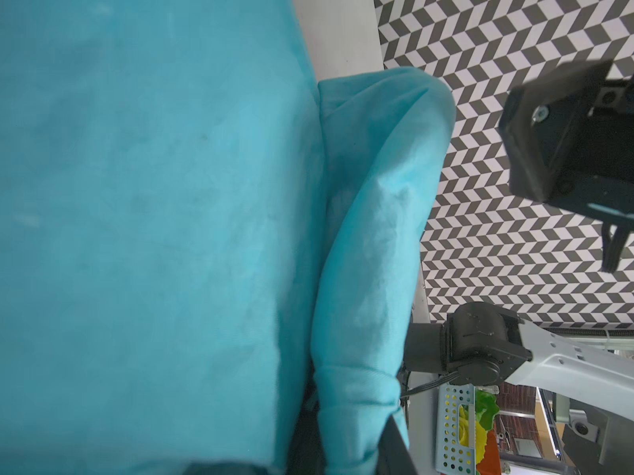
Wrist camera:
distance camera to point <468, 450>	439 millimetres.
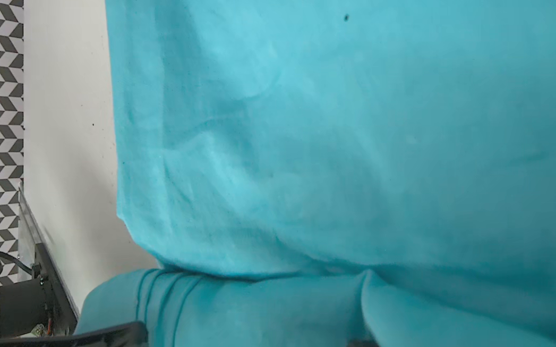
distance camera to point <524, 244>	94 millimetres.
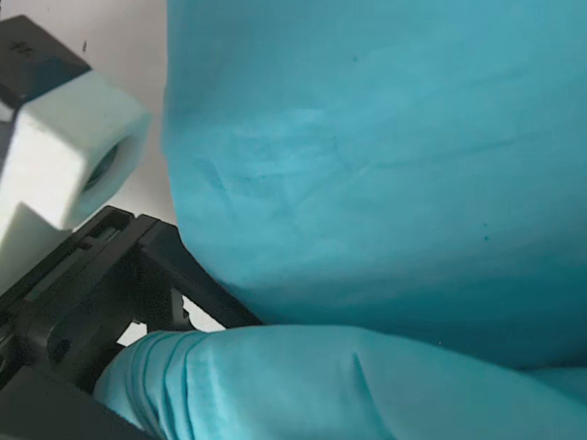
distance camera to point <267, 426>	119 millimetres.
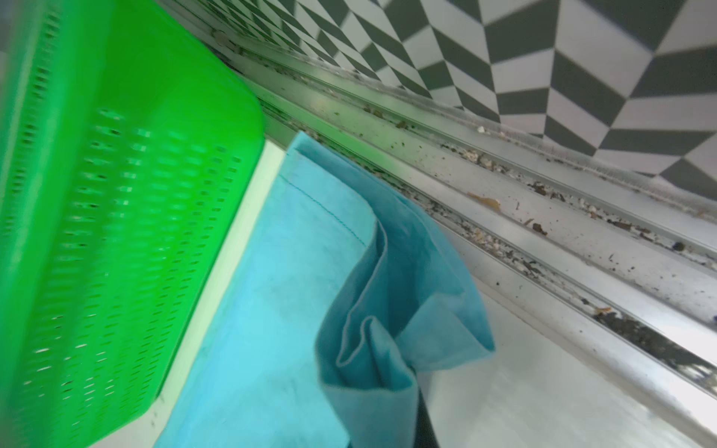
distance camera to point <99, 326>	152 millimetres.
